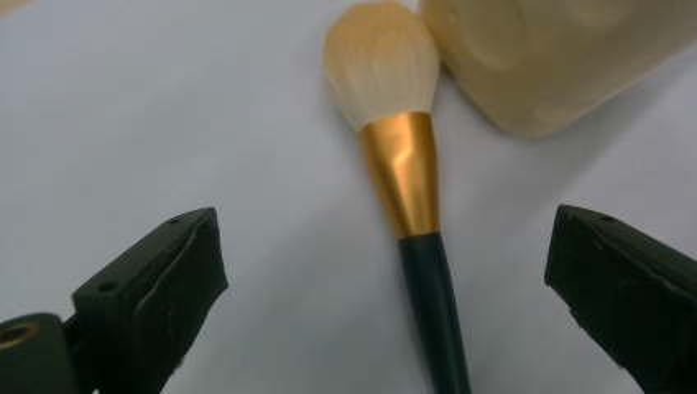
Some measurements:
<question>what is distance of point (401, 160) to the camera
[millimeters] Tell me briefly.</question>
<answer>Roughly 130 millimetres.</answer>
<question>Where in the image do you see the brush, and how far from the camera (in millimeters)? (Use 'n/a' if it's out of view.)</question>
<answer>(403, 183), 130 millimetres</answer>
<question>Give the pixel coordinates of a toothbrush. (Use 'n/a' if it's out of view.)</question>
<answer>n/a</answer>
